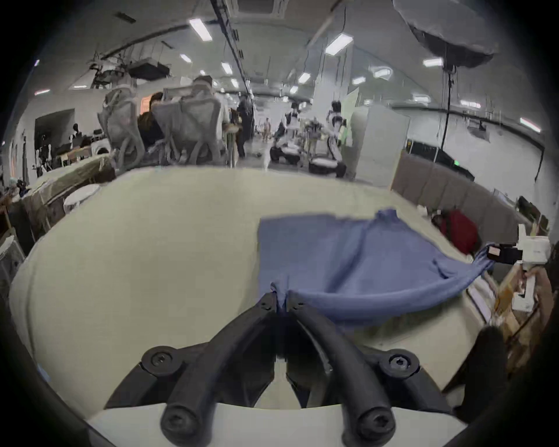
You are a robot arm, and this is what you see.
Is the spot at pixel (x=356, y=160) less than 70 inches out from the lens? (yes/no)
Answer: No.
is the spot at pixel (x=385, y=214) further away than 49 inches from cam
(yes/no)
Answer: No.
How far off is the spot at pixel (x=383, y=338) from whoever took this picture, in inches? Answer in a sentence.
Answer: The depth at the spot at pixel (x=383, y=338) is 7.8 inches.
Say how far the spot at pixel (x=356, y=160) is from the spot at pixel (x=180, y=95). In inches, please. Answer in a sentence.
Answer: The estimated distance from the spot at pixel (x=180, y=95) to the spot at pixel (x=356, y=160) is 124.3 inches.
